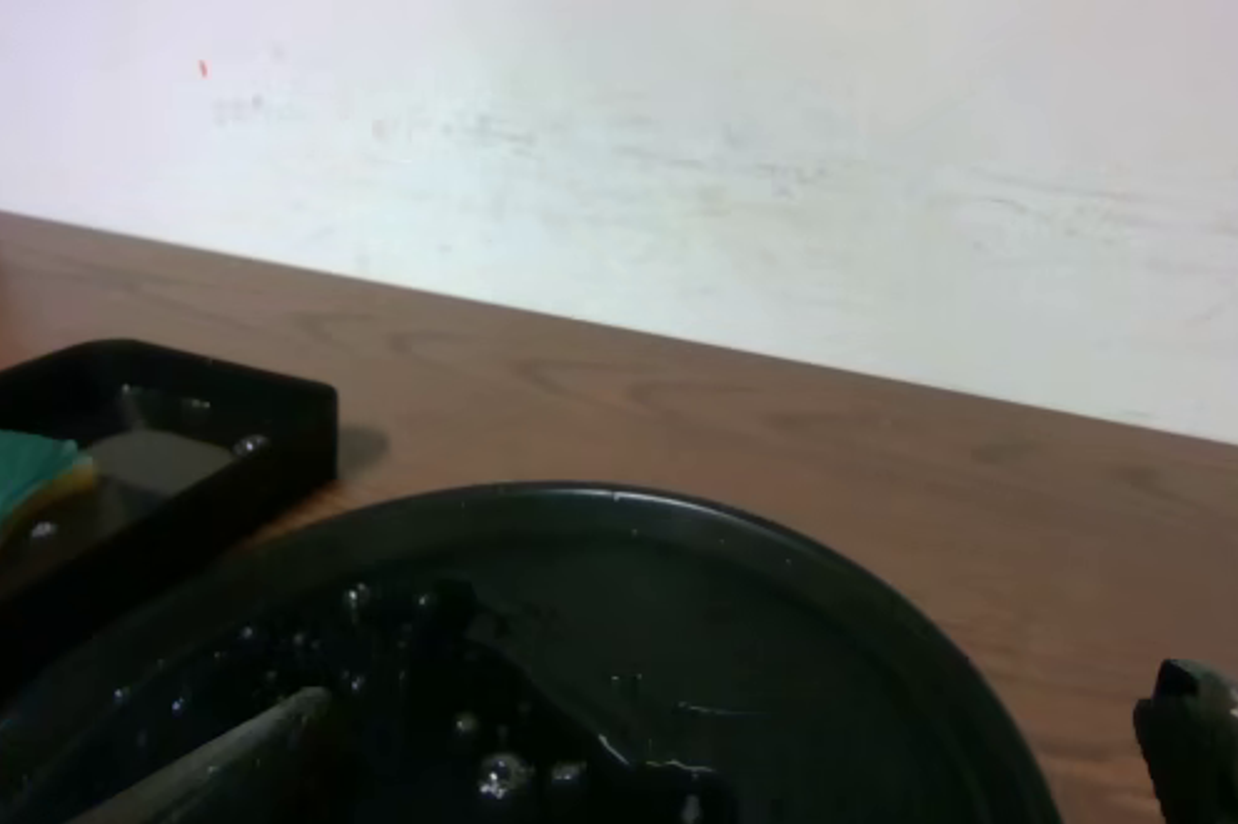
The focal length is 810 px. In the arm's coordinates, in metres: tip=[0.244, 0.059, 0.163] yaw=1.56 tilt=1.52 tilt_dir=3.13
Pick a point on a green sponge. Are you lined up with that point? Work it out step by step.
Green sponge: at (1, 470)
Spot straight below the gripper: below the picture
Gap right in the picture ~ -0.336 m
Gap up in the picture ~ 0.257 m
Picture right, in the arm's axes = (cos(yaw), sin(yaw)) = (cos(1.56), sin(1.56)) = (0.011, 1.000)
Picture up, in the arm's axes = (-sin(yaw), cos(yaw)) = (-1.000, 0.011)
Move = gap right * picture right + gap up * picture up = -0.336 * (0.011, 1.000) + 0.257 * (-1.000, 0.011) = (-0.261, -0.333) m
Goal = tip + move = (0.244, 0.059) + (-0.261, -0.333) = (-0.017, -0.274) m
Distance to move = sqrt((-0.261)**2 + (-0.333)**2) = 0.423 m
Lined up (within 0.02 m)? 0.423 >= 0.02, so no
